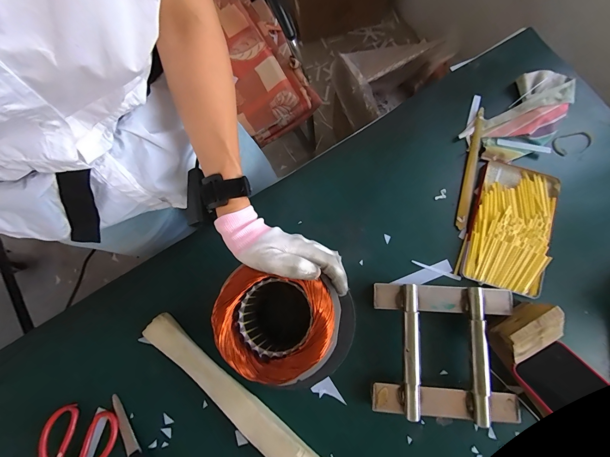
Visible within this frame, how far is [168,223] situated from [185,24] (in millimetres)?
359

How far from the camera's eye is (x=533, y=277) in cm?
44.0

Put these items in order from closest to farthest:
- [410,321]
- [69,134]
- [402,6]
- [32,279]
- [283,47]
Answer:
[69,134], [410,321], [283,47], [32,279], [402,6]

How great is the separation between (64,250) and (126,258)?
35.1 centimetres

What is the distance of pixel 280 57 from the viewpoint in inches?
31.55

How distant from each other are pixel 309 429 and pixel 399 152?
0.462m

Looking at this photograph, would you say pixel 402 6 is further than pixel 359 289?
Yes

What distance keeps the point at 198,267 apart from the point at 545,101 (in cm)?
70.0

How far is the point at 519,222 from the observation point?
45.4 centimetres

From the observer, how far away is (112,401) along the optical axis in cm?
44.4

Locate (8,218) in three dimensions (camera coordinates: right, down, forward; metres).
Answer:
(-0.335, -0.012, 0.330)

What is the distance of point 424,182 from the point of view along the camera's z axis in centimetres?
49.5

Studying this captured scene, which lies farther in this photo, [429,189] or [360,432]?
[429,189]

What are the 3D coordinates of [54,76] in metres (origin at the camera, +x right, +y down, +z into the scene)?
(-0.161, -0.098, 0.187)

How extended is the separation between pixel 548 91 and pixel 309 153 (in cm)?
89.0

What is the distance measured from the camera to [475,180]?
488 millimetres

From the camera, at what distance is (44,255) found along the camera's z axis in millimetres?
1278

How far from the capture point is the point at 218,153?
312 millimetres

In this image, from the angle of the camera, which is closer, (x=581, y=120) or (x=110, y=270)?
(x=581, y=120)

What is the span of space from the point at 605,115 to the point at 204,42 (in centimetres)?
63.3

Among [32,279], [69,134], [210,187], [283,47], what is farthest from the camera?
[32,279]

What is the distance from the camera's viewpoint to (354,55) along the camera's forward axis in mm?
919

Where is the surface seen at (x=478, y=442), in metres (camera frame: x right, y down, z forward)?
(0.243, 0.299, 0.408)
